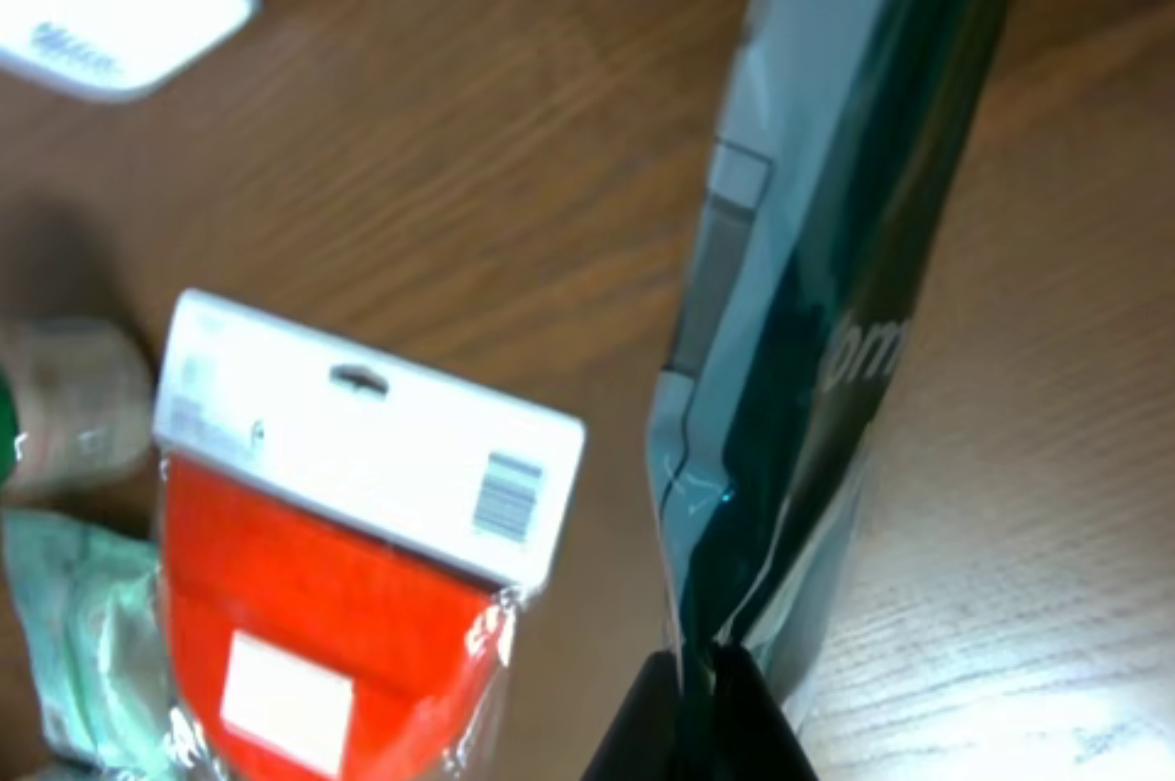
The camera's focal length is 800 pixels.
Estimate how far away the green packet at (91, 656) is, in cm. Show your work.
True span ≈ 11.5 cm
Opposite edges: (76, 524), (105, 766)
Span in pixels = √((105 − 76)² + (766 − 524)²) = 244 px
Depth = focal length × true span ÷ span in pixels = 800 × 11.5 ÷ 244 = 37.7 cm
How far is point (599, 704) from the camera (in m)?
0.307
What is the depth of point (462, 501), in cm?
30.3
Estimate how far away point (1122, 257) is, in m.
0.232
